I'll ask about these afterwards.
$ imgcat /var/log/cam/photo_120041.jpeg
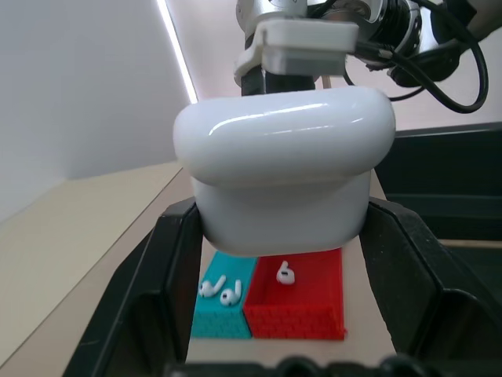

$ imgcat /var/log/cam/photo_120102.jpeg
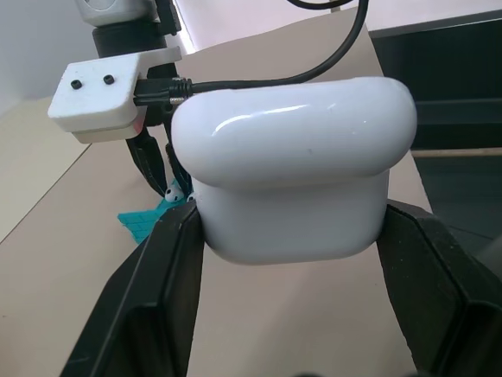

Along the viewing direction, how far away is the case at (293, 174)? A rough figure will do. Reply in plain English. Close to 70 mm.
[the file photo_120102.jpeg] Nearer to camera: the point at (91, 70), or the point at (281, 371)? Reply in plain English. That's the point at (281, 371).
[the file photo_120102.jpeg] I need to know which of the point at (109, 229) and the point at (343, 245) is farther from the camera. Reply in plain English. The farther one is the point at (109, 229).
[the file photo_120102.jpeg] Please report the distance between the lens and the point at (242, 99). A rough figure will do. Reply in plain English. It's about 71 mm away.
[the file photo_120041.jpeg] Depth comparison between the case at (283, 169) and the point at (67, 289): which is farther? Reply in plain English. My answer is the point at (67, 289).
